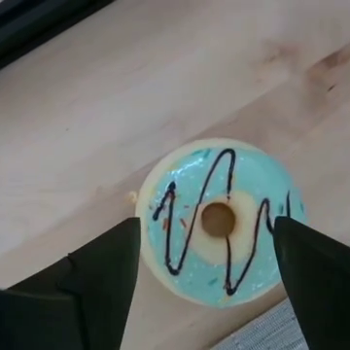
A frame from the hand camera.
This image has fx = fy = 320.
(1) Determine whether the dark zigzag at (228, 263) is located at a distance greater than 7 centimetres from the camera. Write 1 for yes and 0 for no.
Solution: 1
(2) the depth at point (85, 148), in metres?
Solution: About 0.182 metres
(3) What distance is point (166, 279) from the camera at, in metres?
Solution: About 0.146 metres
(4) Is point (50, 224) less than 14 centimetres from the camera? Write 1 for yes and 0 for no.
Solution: 0
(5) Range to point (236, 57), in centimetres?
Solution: About 18.3 centimetres
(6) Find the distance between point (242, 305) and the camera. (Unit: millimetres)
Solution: About 170 millimetres
